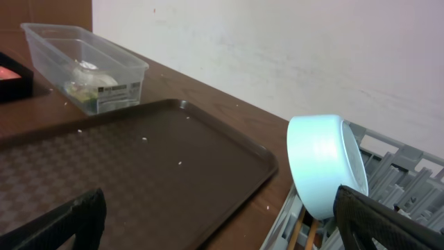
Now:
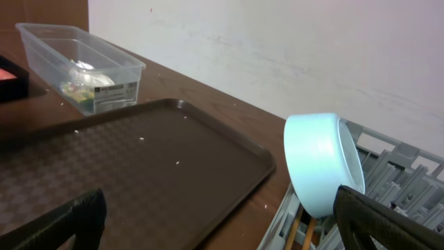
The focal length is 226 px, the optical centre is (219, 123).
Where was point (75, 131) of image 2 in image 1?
[79, 131]
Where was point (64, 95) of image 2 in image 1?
[67, 95]
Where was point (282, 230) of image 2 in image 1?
[284, 231]
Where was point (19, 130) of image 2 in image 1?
[23, 129]
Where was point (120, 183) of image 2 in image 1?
[122, 183]
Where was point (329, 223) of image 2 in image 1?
[332, 226]
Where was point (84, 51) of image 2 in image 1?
[88, 51]
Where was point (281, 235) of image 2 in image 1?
[283, 236]
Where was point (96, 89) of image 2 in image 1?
[99, 89]
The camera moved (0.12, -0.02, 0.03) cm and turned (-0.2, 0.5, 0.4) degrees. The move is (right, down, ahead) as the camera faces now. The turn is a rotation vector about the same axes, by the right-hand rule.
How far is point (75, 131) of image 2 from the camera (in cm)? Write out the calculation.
Same point in image 1: (79, 131)
Lens distortion: small
Corrected for the turn = (79, 131) rotated by (0.2, -0.5, -0.4) degrees = (76, 131)
Parallax in x = 76 − 75 = 1 px, too small to triangulate
Depth by eye ≈ 37.9 cm
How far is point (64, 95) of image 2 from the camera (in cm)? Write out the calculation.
Same point in image 1: (67, 95)
Lens distortion: small
Corrected for the turn = (67, 95) rotated by (0.2, -0.5, -0.4) degrees = (64, 95)
Parallax in x = 64 − 64 = 0 px, too small to triangulate
Depth by eye ≈ 45.8 cm
